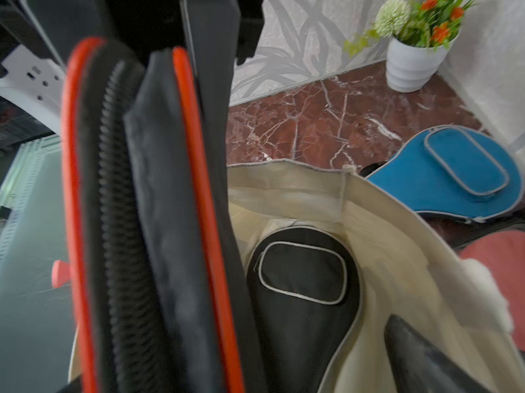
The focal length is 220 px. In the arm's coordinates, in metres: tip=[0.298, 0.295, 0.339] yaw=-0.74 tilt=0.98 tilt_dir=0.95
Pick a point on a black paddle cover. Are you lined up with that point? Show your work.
Black paddle cover: at (304, 273)
Going straight down, the gripper lands at: (303, 328)
Error right in the image ≈ 0.005 m
Error up in the image ≈ 0.078 m
Image right, in the arm's axes = (cos(yaw), sin(yaw)) = (cos(-0.74), sin(-0.74)) = (0.738, -0.674)
Image up, in the arm's axes = (-sin(yaw), cos(yaw)) = (0.674, 0.738)
Move = error right × image right + error up × image up = 0.005 × (0.738, -0.674) + 0.078 × (0.674, 0.738) = (0.056, 0.054) m
Target = tip + move = (0.298, 0.295) + (0.056, 0.054) = (0.354, 0.349) m
Distance to move = √(0.056² + 0.054²) = 0.078 m
Lined up (within 0.02 m)? 0.078 ≥ 0.02, so no
